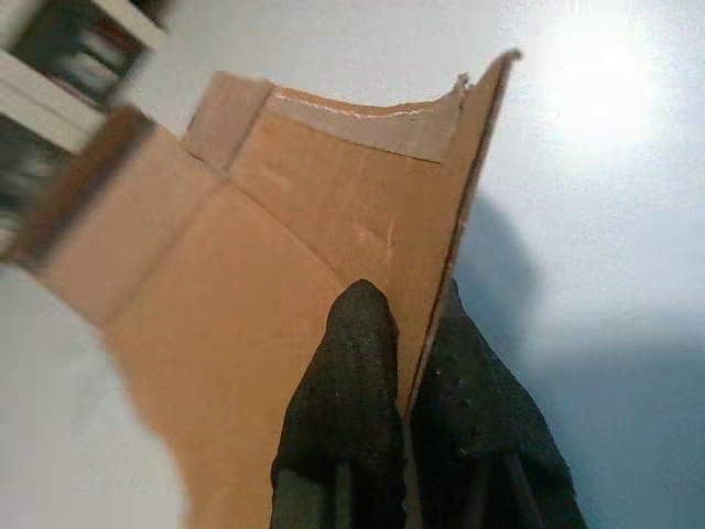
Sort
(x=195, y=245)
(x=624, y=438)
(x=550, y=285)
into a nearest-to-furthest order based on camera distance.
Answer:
1. (x=624, y=438)
2. (x=550, y=285)
3. (x=195, y=245)

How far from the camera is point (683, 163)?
9.4 centimetres

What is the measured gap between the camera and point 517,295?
0.336ft

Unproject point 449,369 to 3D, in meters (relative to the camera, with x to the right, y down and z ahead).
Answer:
(0.013, 0.015, 0.063)

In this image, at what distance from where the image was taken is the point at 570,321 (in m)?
0.093

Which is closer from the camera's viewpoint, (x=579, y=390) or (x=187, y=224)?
(x=579, y=390)

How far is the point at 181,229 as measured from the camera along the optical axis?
0.216 m

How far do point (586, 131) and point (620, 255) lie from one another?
0.117 ft

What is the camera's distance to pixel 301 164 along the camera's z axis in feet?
0.560

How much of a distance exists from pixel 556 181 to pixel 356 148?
0.203 ft

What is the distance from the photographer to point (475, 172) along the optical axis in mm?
64

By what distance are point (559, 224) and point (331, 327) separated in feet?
0.203

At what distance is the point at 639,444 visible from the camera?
7.6 centimetres

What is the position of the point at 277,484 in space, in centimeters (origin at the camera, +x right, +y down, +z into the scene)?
(-1.1, 2.9, 5.8)

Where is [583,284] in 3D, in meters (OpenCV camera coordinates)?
(0.048, 0.005, 0.095)

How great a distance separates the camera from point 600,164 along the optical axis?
105 mm

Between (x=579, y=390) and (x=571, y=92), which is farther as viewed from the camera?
(x=571, y=92)

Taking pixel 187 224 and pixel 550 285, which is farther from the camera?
pixel 187 224

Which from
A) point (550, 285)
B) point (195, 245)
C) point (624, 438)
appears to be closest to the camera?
point (624, 438)

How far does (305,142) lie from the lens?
176 mm

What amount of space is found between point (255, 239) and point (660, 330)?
132 millimetres

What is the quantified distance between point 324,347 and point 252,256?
4.01 inches

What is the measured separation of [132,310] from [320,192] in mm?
123
